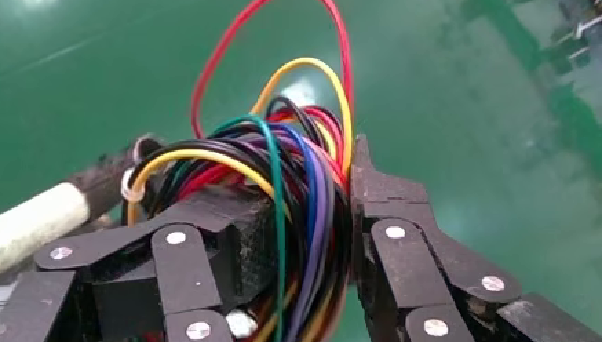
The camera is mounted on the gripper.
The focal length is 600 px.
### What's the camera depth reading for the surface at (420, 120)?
Depth: 8.0 ft.

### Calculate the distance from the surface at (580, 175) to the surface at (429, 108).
About 4.6 ft.

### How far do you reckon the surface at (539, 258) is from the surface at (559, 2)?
That's roughly 8.5 ft.

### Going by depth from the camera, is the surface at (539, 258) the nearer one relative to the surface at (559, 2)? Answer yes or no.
yes

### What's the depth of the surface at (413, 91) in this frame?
Estimated at 8.1 ft.

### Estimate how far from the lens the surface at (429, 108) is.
I'd say 8.3 ft.

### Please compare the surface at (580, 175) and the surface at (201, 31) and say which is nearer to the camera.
The surface at (201, 31) is closest.

